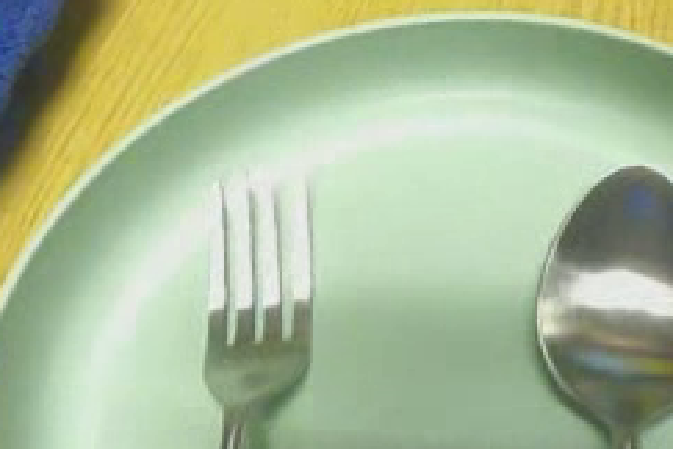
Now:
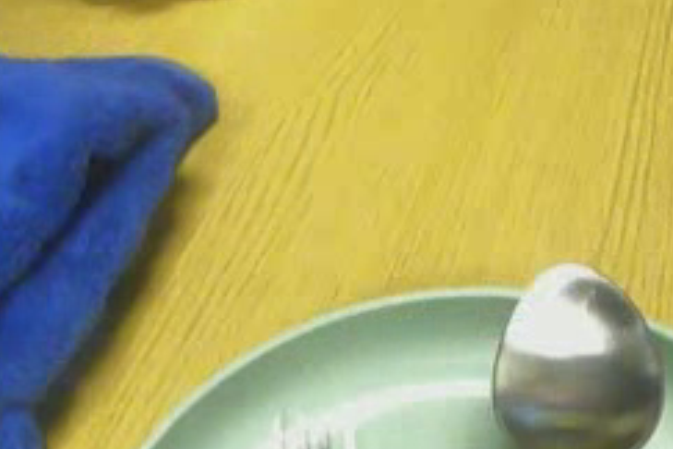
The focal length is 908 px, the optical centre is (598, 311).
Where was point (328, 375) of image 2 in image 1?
[271, 130]
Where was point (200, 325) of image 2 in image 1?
[123, 105]
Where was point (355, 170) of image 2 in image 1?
out of view
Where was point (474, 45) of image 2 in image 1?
out of view
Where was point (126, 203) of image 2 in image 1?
out of view
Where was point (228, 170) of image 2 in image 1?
out of view
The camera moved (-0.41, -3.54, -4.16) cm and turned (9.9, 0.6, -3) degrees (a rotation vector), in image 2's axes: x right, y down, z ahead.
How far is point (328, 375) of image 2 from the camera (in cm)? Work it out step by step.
In image 1: (271, 130)
Lens distortion: too large to triangulate
Estimated depth ≈ 23.7 cm
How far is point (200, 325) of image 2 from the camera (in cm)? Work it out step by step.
In image 1: (123, 105)
Lens distortion: too large to triangulate
Estimated depth ≈ 26.4 cm
